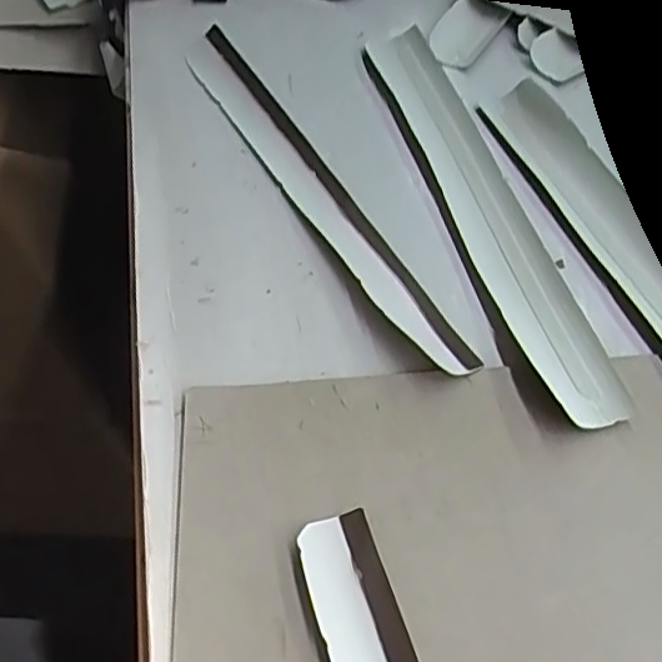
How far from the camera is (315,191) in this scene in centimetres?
32.9

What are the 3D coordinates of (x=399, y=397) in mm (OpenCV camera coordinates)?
(26, 25, 270)

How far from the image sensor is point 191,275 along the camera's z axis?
12.00 inches

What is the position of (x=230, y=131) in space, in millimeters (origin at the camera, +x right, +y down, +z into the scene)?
(-50, -98, 350)

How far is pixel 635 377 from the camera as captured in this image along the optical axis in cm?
27.1

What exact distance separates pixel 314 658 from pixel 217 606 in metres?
0.034

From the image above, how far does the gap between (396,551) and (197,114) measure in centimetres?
24.4

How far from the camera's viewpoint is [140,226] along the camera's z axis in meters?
0.316

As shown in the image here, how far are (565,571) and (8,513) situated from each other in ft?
2.720

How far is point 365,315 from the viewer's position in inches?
11.47

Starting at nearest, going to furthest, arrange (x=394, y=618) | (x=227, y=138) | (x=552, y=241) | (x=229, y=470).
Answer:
(x=394, y=618) < (x=229, y=470) < (x=552, y=241) < (x=227, y=138)

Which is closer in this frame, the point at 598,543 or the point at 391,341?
the point at 598,543

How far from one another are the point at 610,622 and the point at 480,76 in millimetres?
283

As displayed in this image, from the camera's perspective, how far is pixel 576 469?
25.1 centimetres

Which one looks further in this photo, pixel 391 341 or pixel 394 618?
pixel 391 341

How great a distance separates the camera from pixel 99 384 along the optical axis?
27.27 inches

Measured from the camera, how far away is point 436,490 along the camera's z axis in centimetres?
25.0

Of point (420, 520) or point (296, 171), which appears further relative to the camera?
point (296, 171)

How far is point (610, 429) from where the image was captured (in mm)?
259

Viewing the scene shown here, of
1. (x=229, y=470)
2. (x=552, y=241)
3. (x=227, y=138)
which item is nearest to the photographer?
(x=229, y=470)

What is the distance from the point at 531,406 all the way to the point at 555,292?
0.186 feet

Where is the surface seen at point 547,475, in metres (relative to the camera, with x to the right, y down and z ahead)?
(0.076, 0.051, 0.250)

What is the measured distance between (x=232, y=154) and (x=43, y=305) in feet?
1.099
